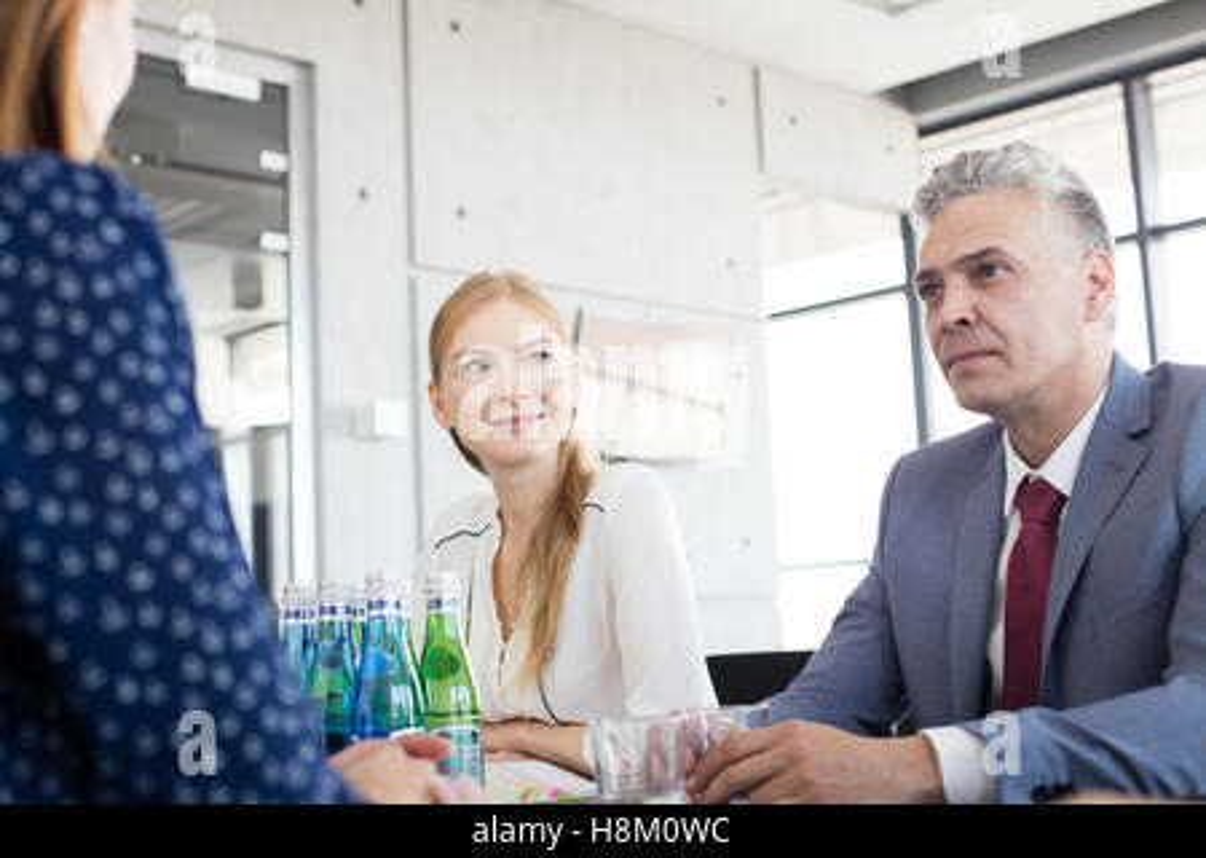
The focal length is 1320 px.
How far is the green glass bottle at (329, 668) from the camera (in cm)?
139.9
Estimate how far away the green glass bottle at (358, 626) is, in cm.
144.5
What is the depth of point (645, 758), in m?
1.083
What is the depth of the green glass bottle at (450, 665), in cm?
140.4
